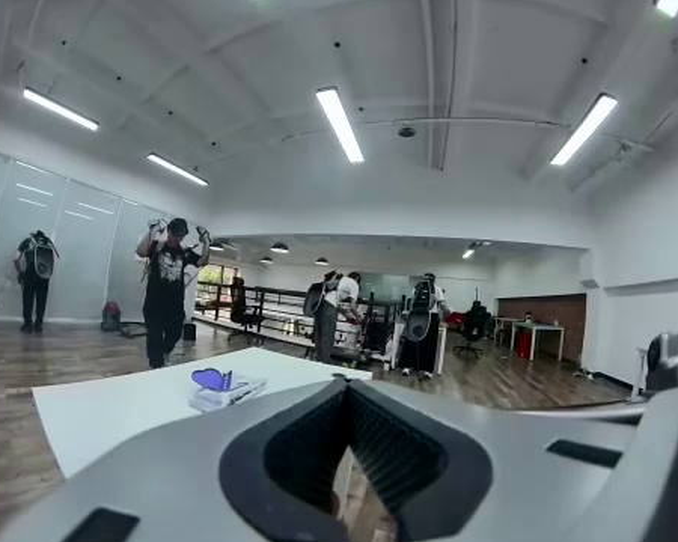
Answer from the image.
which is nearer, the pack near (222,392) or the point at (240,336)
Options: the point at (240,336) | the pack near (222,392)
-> the pack near (222,392)
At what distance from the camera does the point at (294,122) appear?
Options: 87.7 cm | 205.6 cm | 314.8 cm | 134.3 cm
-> 314.8 cm
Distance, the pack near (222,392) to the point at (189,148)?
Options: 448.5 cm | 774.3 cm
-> 448.5 cm
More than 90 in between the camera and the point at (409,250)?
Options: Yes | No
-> Yes
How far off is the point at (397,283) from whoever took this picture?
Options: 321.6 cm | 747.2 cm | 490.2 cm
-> 490.2 cm
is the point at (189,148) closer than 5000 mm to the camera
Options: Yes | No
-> Yes
